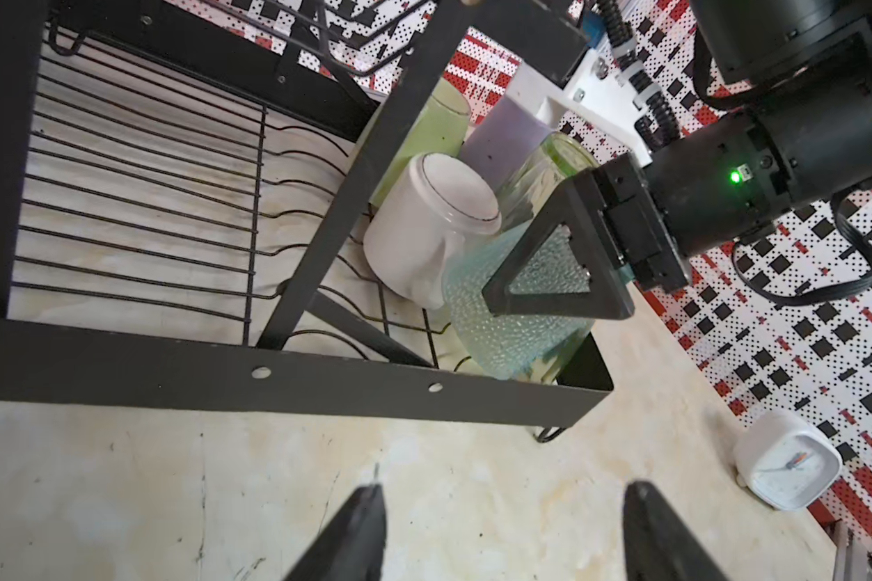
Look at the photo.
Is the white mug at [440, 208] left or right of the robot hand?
Left
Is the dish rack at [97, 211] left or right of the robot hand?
Left
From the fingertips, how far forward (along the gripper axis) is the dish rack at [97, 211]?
18.7 centimeters
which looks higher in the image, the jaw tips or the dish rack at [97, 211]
The dish rack at [97, 211]
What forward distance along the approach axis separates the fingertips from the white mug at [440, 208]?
23.8 centimeters
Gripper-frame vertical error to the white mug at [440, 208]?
Down by 3.8 centimeters
